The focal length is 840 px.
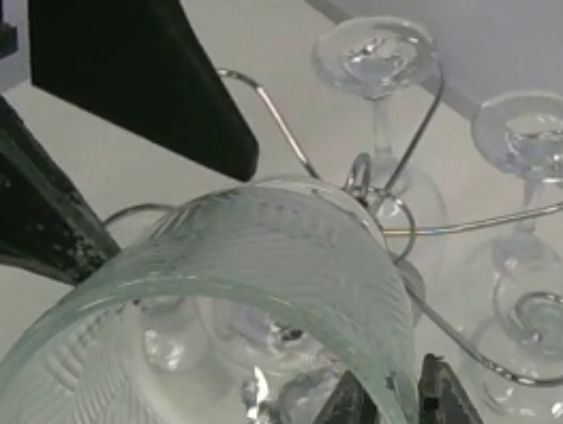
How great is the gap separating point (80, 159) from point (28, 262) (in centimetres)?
68.4

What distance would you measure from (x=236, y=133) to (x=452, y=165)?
0.629 meters

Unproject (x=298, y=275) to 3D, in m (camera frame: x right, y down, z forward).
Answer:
(0.003, 0.010, 0.137)

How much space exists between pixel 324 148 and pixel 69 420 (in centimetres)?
74.0

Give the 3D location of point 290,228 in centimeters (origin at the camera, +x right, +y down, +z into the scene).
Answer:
(0.2, 0.3, 15.8)

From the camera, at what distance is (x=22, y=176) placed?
0.659 ft

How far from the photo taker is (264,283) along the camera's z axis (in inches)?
5.09

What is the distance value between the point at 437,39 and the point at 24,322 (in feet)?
1.654

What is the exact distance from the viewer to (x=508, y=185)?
2.733 ft

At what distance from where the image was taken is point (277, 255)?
143 mm

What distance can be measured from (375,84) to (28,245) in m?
0.274

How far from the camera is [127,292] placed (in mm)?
129

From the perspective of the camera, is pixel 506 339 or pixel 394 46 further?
pixel 394 46

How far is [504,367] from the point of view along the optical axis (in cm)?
34.7

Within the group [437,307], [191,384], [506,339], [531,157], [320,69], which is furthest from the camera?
[437,307]

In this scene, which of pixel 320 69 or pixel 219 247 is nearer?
pixel 219 247

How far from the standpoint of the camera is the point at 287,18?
39.74 inches

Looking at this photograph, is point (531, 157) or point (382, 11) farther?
point (382, 11)

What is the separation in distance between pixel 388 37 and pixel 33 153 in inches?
11.90

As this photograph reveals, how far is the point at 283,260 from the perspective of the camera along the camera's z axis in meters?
0.142

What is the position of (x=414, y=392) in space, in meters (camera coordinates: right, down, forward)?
(0.020, 0.028, 0.126)

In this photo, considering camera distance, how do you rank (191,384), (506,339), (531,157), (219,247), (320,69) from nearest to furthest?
1. (219,247)
2. (191,384)
3. (506,339)
4. (531,157)
5. (320,69)

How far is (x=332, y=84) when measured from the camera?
460 millimetres
